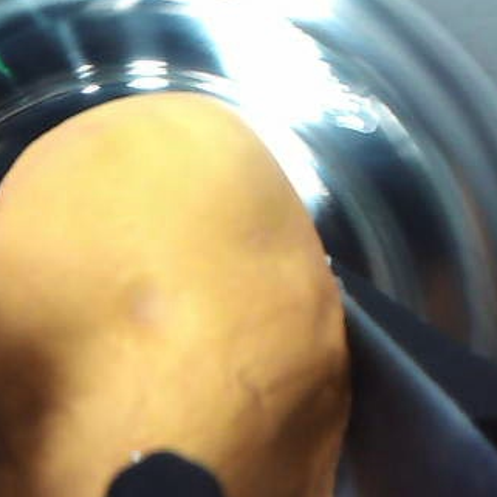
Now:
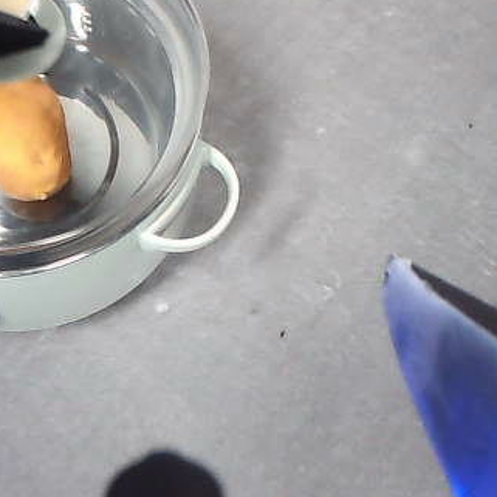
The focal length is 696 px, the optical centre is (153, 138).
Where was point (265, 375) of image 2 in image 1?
out of view
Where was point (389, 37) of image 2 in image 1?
out of view
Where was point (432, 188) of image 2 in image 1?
out of view
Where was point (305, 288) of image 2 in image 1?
out of view
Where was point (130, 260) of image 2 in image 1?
out of view
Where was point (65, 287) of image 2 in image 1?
out of view
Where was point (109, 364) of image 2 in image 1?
out of view
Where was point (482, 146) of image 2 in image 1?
out of view
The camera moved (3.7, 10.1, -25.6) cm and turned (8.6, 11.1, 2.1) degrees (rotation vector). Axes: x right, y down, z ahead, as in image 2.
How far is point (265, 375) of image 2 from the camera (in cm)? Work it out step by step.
In image 1: out of view, so can't triangulate
Estimated depth ≈ 47.7 cm
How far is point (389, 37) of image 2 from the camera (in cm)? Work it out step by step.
In image 1: out of view, so can't triangulate
Estimated depth ≈ 60.7 cm
